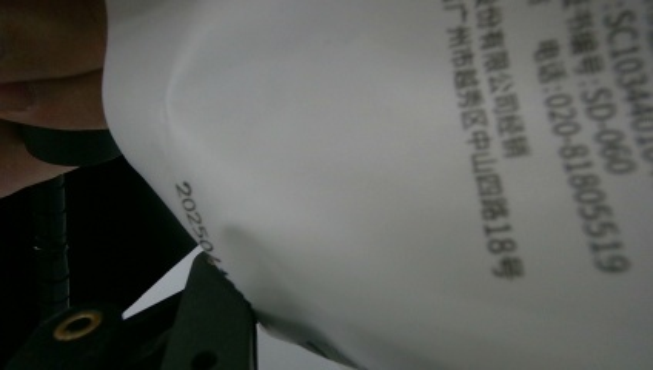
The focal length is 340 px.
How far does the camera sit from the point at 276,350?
208 mm

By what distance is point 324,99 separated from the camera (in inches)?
2.42

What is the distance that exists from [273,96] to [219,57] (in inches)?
0.64

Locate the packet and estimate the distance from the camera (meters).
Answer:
(385, 154), 0.057 meters

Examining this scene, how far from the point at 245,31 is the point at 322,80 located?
0.068ft

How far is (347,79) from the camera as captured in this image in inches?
2.36

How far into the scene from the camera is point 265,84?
0.066 m

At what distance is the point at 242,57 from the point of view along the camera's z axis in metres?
0.068

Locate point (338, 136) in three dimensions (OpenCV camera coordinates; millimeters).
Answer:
(2, -9, 60)

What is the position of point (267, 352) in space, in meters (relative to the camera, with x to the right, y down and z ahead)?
(-0.037, 0.105, 0.210)

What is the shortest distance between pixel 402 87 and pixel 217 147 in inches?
1.56

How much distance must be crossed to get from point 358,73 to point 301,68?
0.011m

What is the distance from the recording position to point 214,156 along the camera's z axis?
71mm

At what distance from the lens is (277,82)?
2.57 inches

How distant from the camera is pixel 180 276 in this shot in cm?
33.2
